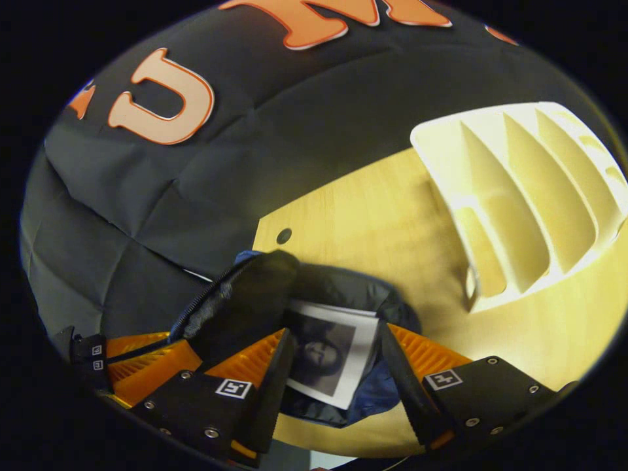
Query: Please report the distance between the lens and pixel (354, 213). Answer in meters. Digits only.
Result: 0.469
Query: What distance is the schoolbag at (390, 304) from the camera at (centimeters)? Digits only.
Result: 27.4
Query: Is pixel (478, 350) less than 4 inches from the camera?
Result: No
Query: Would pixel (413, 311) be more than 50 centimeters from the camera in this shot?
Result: No
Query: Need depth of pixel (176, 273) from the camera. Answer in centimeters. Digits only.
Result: 52.2
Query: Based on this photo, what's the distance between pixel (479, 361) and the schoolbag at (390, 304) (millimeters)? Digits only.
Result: 225
